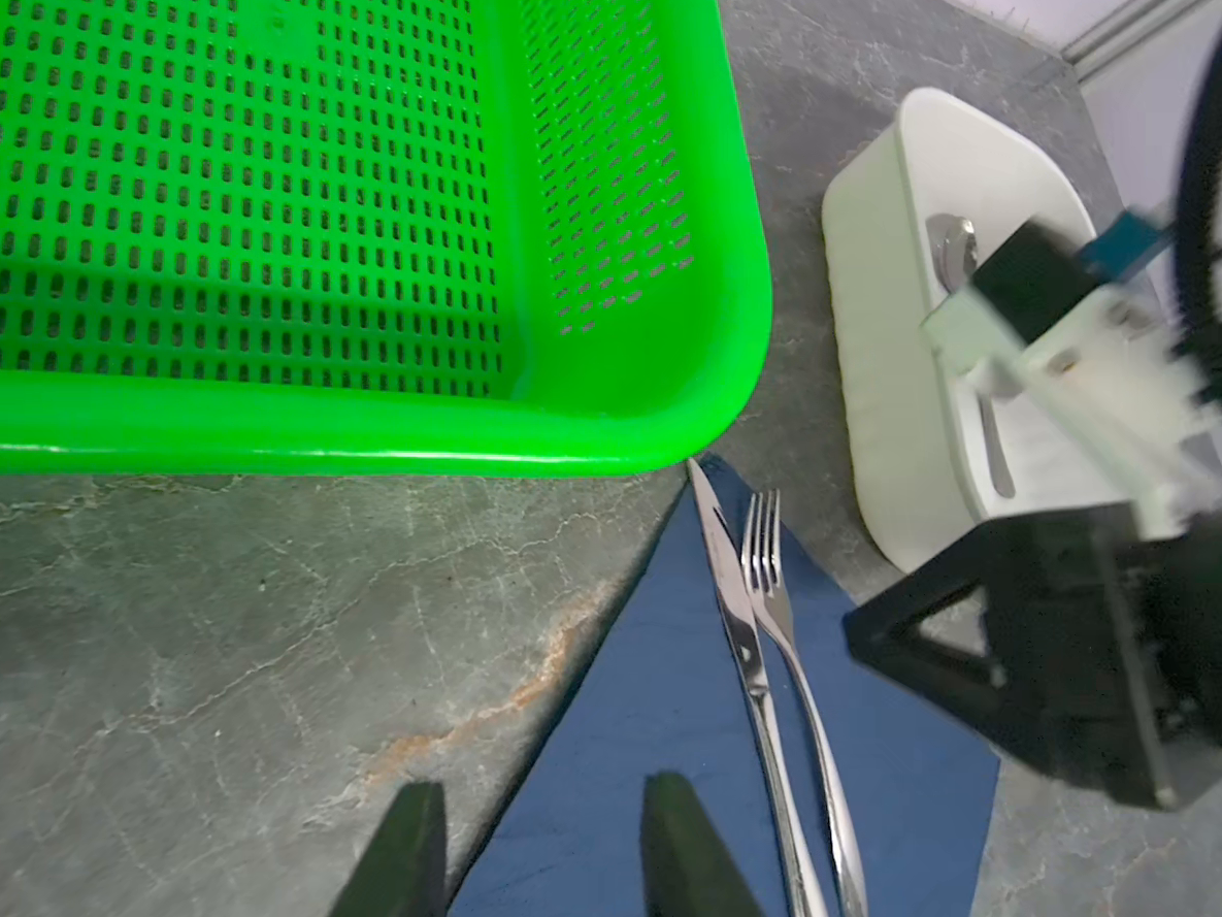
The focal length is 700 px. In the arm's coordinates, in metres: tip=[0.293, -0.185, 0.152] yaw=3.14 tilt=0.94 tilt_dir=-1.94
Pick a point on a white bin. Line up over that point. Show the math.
White bin: pixel (867, 415)
Where the gripper would land: (319, 774)
Gap right in the picture ≈ 0.241 m
Gap up in the picture ≈ 0.142 m
Picture right, in the arm's axes = (cos(yaw), sin(yaw)) = (cos(3.14), sin(3.14)) = (-1.000, 0.002)
Picture up, in the arm's axes = (-sin(yaw), cos(yaw)) = (-0.002, -1.000)
Move = gap right × picture right + gap up × picture up = 0.241 × (-1.000, 0.002) + 0.142 × (-0.002, -1.000) = (-0.241, -0.142) m
Target = tip + move = (0.293, -0.185) + (-0.241, -0.142) = (0.052, -0.327) m
Distance to move = √((-0.241)² + (-0.142)²) = 0.280 m
Already lined up (within 0.02 m)? 0.280 ≥ 0.02, so no
